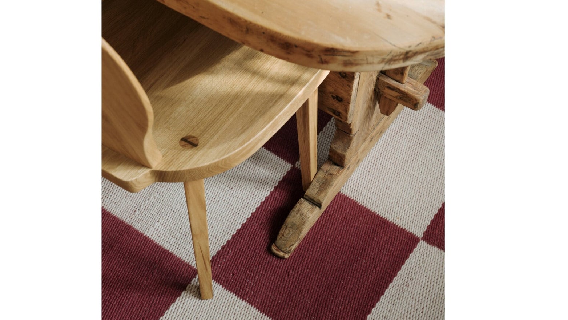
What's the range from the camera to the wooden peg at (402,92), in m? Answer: 1.38m
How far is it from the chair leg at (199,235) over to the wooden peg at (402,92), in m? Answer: 0.48m
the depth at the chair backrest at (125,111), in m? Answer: 0.96m
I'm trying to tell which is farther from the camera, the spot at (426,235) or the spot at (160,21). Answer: The spot at (426,235)
